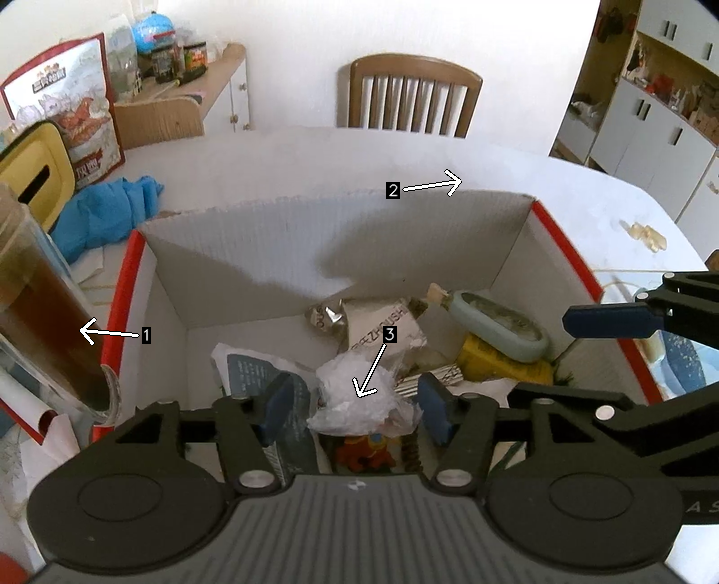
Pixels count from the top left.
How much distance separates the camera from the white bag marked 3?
142 millimeters
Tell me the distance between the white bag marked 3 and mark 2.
372 millimeters
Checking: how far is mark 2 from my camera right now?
422 millimeters
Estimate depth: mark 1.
150 millimeters
